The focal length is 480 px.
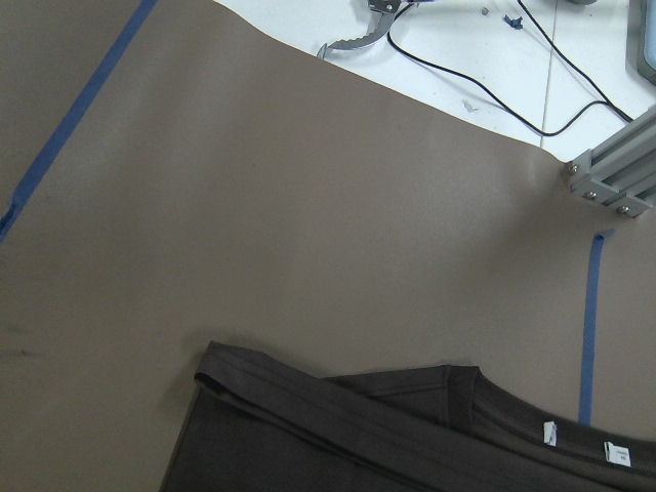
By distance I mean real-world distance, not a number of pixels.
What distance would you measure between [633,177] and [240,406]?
0.332 metres

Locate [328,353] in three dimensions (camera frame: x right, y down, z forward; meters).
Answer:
(0.000, 0.066, 0.303)

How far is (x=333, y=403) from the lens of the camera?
0.287 metres

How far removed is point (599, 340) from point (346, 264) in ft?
0.660

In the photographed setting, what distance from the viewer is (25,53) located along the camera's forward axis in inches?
12.72

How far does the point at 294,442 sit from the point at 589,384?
0.713 ft

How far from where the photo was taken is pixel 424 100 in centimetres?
53.9

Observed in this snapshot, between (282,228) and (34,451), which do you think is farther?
(282,228)

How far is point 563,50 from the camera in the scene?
2.078 ft

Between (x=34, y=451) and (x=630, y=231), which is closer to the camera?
(x=34, y=451)

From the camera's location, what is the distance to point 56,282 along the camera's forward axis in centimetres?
27.7

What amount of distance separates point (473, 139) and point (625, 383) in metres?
0.219

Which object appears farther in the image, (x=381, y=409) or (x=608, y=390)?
(x=608, y=390)

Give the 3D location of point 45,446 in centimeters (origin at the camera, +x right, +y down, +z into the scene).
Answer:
(-14.8, 10.3, 24.8)

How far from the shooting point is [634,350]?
0.362m

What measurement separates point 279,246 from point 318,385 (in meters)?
0.094

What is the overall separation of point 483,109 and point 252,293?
0.392 meters

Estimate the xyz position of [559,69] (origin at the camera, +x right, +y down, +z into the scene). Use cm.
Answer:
(29.9, -23.3, 61.8)

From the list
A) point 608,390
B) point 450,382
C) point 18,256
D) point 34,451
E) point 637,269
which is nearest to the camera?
point 34,451

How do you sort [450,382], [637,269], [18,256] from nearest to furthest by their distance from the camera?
1. [18,256]
2. [450,382]
3. [637,269]

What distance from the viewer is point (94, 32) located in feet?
1.124

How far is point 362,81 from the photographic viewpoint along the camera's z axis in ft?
1.276

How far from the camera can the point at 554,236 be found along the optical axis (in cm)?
38.1
